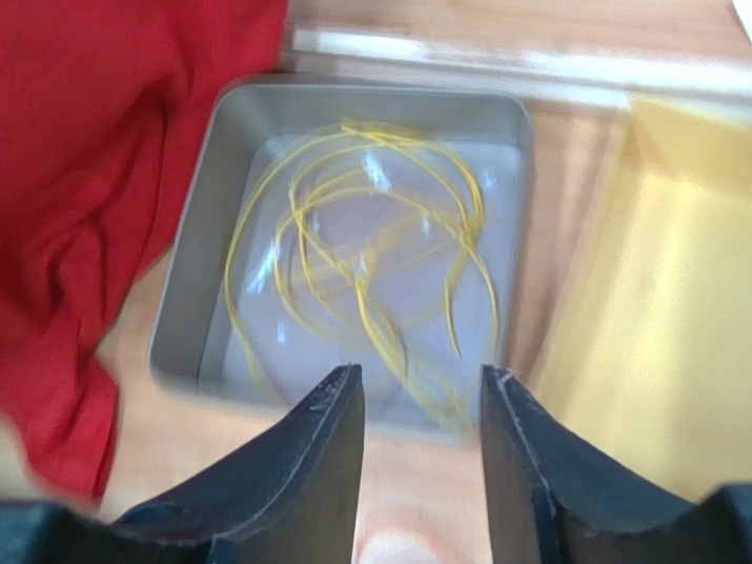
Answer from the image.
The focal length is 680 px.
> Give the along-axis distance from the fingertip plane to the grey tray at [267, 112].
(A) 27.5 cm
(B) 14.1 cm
A
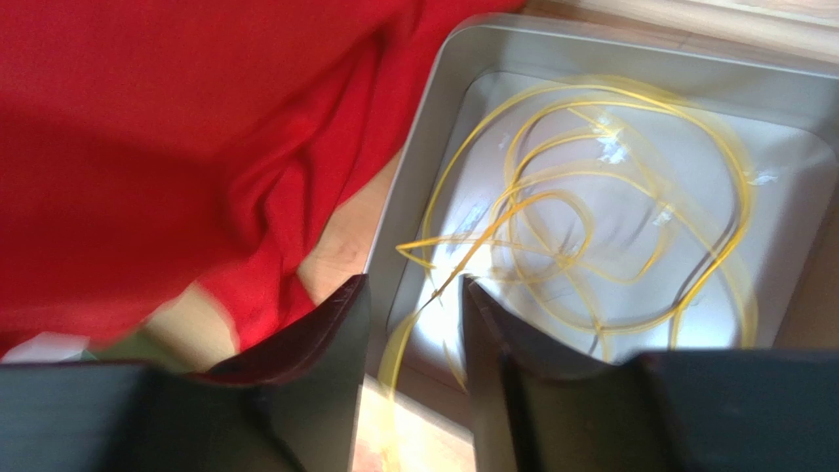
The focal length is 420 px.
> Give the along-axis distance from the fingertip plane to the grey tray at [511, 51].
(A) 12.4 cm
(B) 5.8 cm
A
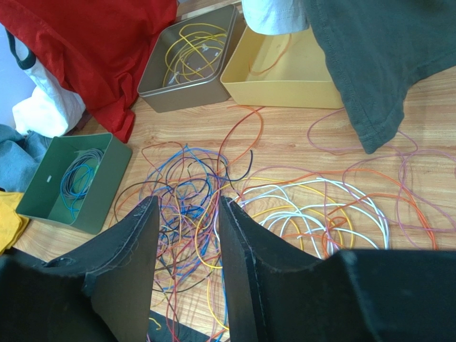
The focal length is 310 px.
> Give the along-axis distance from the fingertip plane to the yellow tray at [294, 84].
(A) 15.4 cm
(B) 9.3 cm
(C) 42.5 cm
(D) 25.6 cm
D
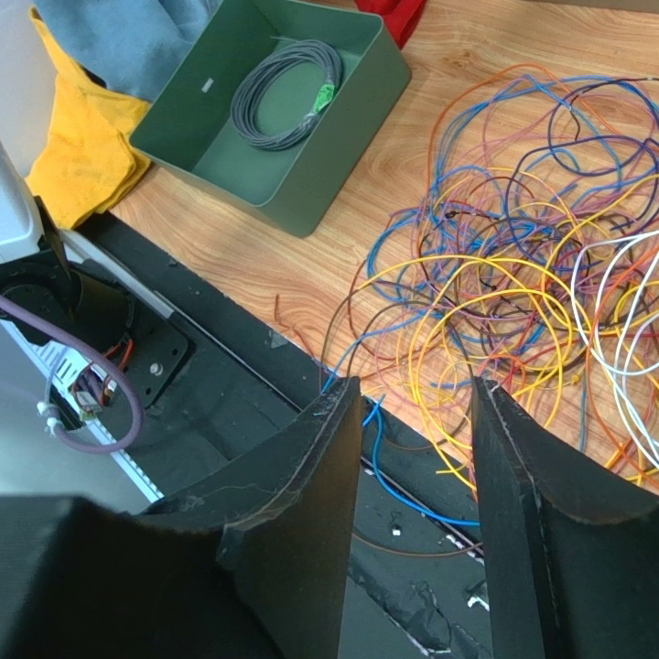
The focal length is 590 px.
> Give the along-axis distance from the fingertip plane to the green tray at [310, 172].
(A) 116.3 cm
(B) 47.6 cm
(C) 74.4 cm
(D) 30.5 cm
D
